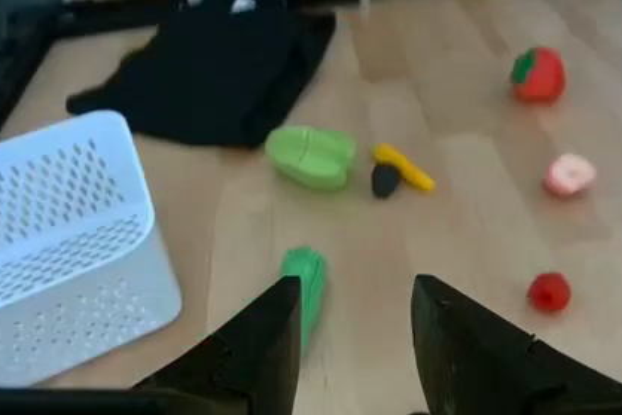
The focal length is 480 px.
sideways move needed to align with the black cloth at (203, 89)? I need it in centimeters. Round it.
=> left by 12
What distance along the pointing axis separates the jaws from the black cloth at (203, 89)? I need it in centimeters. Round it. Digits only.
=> 39
